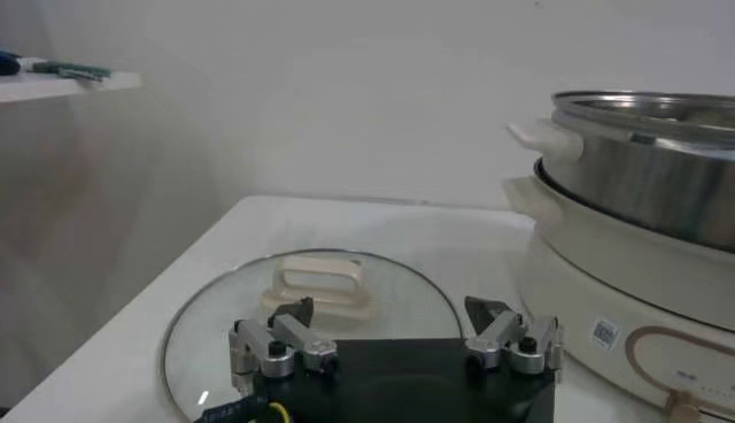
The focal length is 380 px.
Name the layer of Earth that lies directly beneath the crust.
The mantle
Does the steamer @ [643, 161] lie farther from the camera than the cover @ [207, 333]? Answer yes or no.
No
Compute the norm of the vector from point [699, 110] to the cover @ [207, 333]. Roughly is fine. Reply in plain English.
Roughly 57 cm.
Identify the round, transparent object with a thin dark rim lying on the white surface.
It is a glass lid with a cream handle.
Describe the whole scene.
A white surface stands against a pale wall, with a gripper reaching in from the bottom edge. A cream electric cooker with a metal tier on top is on the right, and a see-through lid lies nearer the middle. Part of a white shelf holding a few small items is visible at the upper left.
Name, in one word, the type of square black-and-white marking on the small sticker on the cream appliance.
QR
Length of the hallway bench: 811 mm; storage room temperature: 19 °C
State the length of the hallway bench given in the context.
811 mm
